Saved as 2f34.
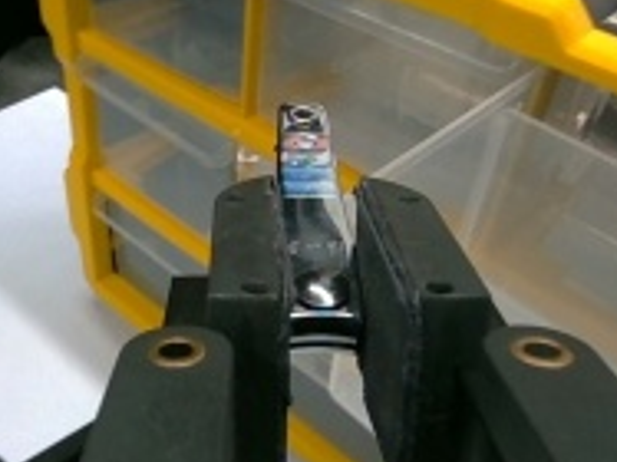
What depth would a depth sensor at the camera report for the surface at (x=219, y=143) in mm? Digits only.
337

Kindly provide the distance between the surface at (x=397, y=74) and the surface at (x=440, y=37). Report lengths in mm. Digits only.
27

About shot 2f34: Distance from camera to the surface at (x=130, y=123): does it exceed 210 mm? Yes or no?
Yes.

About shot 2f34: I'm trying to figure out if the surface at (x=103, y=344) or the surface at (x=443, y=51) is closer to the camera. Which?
surface at (x=443, y=51)

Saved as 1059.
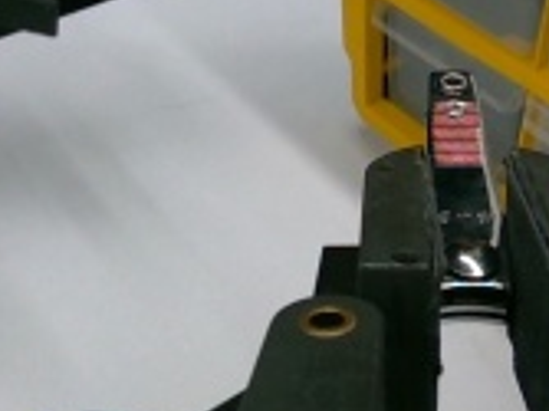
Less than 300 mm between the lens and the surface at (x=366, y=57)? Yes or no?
No.

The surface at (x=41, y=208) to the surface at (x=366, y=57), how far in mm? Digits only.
220

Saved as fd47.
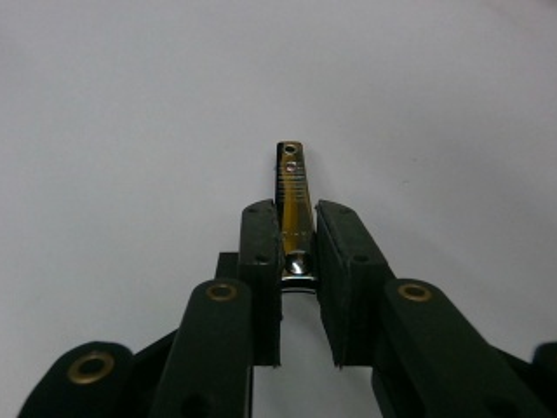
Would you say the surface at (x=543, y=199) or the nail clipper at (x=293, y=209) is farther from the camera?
surface at (x=543, y=199)

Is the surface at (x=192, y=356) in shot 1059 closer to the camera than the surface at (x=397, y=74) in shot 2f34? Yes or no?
No.

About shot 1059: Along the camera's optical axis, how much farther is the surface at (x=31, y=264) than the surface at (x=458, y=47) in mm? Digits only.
78

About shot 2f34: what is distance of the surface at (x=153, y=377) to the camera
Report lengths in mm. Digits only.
66

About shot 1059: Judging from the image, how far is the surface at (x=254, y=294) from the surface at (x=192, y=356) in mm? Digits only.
47

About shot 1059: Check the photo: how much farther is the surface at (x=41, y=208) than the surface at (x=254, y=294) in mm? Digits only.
64

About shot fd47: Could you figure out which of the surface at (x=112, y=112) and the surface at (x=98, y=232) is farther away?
surface at (x=112, y=112)

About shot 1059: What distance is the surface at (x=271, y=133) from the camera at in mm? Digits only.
494

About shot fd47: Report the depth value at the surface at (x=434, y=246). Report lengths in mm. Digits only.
121

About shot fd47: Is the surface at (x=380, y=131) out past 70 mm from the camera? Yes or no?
Yes.

